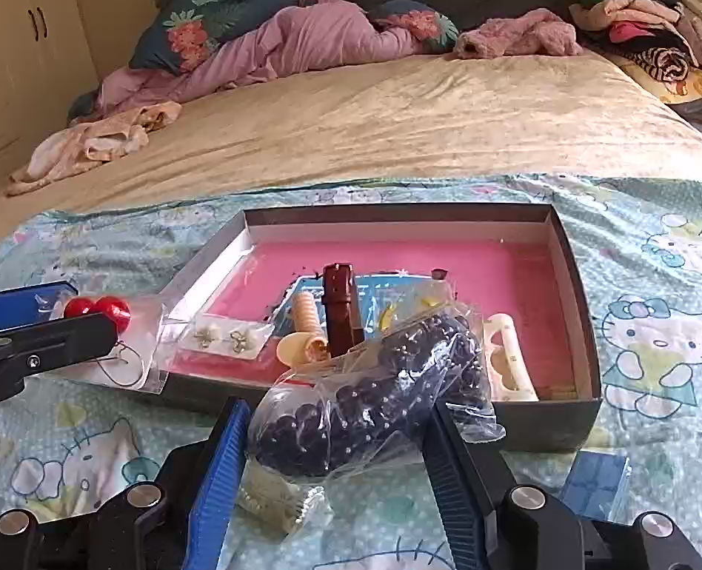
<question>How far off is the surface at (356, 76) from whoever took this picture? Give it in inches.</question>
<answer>Approximately 48.2 inches.</answer>
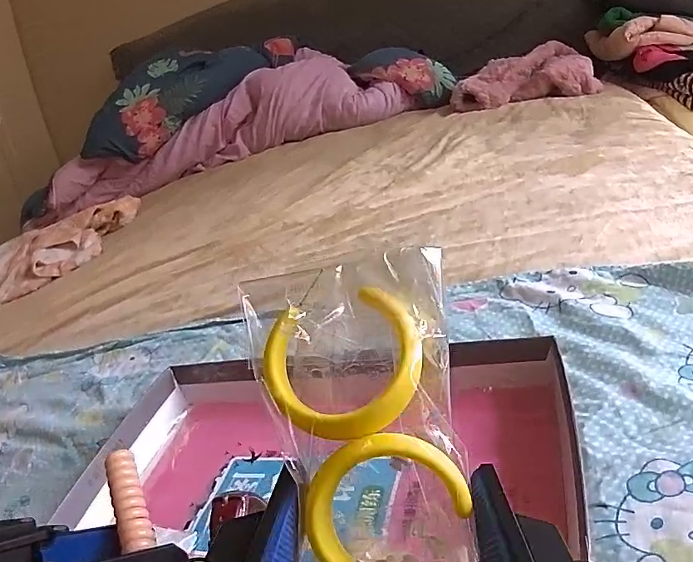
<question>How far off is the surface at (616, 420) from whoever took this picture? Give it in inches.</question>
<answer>Approximately 10.6 inches.</answer>
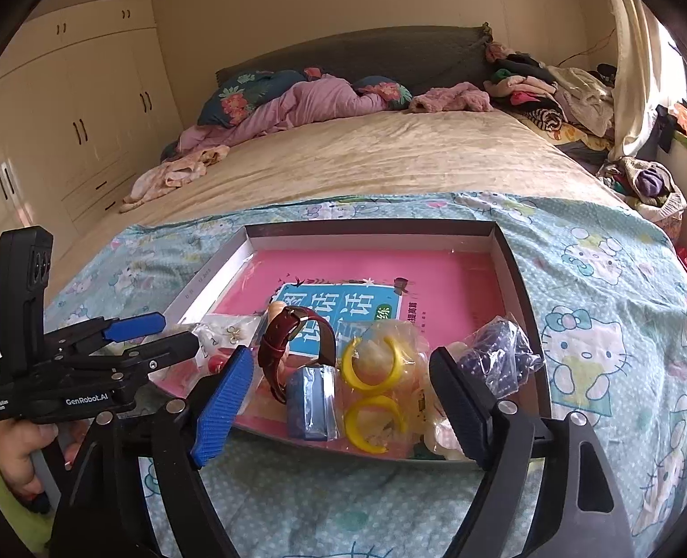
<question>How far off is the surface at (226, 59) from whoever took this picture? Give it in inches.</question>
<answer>Approximately 66.7 inches.</answer>
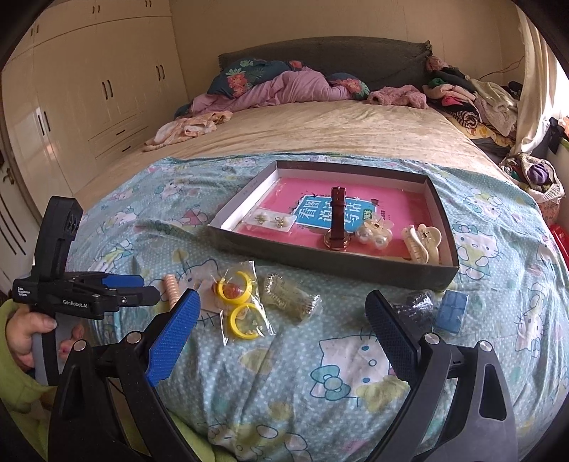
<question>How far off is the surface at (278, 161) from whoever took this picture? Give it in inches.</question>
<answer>Approximately 16.7 inches.</answer>
